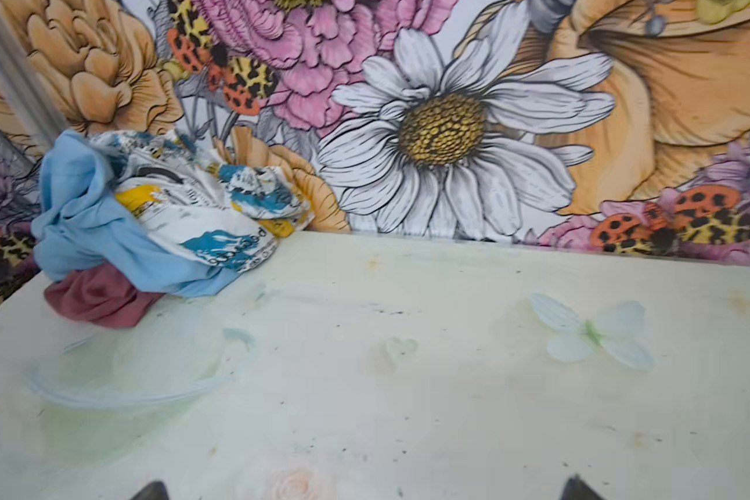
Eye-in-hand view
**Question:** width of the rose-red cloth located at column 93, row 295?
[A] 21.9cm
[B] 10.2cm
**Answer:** B

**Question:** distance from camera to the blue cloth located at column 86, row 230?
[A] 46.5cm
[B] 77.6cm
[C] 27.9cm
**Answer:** A

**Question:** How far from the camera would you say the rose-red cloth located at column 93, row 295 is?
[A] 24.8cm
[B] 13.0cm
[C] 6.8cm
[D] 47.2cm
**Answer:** D

